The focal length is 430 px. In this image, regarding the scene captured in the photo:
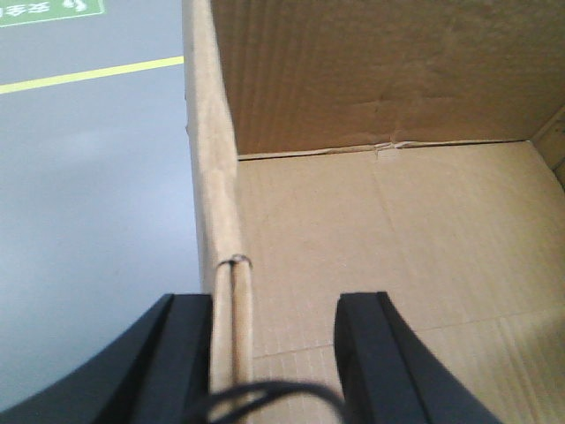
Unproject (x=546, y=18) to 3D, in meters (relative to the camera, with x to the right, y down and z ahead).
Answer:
(0.170, -0.108, 0.273)

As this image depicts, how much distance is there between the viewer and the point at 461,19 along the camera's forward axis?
0.263 m

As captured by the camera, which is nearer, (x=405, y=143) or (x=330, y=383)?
(x=330, y=383)

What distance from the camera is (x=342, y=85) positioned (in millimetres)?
299

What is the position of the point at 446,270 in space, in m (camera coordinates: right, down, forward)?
(0.124, 0.056, 0.316)

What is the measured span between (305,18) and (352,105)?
0.089 meters

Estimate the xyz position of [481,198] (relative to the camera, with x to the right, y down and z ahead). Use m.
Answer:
(0.166, 0.005, 0.352)

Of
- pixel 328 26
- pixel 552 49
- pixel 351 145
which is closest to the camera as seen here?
pixel 328 26

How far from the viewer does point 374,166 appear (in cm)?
35.8

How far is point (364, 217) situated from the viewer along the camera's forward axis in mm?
331

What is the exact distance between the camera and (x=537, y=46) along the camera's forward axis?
0.292 meters

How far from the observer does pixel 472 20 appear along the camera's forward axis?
26.5 cm

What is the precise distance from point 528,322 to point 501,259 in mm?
47

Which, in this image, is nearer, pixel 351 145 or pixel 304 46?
pixel 304 46

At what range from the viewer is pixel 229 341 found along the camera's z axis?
3.42 inches

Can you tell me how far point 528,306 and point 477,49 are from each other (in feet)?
0.588

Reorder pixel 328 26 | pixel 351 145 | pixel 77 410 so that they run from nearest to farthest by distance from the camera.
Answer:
pixel 77 410 < pixel 328 26 < pixel 351 145

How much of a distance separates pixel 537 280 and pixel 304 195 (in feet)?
0.586

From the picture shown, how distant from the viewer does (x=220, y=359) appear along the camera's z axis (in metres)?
0.085

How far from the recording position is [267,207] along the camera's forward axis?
0.328m

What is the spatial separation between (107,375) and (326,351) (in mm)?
220

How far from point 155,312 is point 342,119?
260 mm

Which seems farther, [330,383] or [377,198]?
[377,198]
